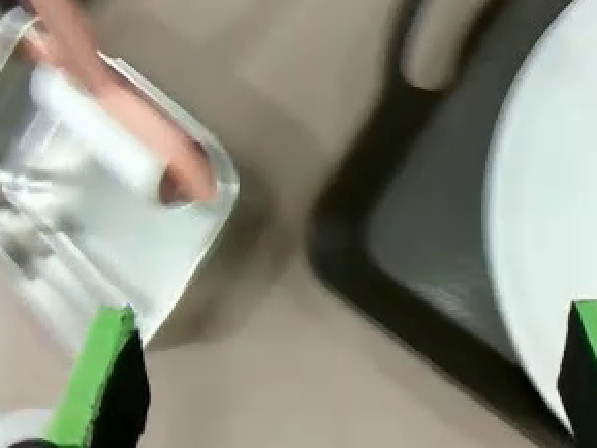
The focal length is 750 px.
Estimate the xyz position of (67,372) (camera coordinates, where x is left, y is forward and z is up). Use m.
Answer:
(0.140, 0.435, -0.091)

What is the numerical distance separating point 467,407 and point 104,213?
232 millimetres

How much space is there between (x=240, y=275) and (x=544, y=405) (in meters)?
0.17

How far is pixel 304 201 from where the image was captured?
37.8cm

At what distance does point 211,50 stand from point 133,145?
8.1 centimetres

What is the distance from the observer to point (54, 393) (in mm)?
438

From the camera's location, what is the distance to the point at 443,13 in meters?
0.36

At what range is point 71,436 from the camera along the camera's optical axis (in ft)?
0.35

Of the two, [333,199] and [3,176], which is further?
[3,176]

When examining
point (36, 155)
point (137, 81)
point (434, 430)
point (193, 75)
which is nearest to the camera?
point (434, 430)

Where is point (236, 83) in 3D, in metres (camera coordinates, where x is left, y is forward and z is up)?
(0.034, 0.402, 0.076)

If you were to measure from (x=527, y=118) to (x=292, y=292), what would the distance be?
144mm

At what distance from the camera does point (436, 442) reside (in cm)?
33.8

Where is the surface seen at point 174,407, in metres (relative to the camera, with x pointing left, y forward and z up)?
(0.068, 0.399, -0.101)

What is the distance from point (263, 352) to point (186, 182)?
0.312 ft

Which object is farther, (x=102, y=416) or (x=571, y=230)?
(x=571, y=230)

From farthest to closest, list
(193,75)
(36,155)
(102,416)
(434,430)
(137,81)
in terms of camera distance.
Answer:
(36,155), (193,75), (137,81), (434,430), (102,416)

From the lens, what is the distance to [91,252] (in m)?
0.43

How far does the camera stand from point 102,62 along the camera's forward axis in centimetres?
32.8

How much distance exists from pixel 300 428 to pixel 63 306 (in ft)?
0.45

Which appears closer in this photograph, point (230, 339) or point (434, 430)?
point (434, 430)

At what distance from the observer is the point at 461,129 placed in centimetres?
34.7

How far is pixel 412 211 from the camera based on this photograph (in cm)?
35.4
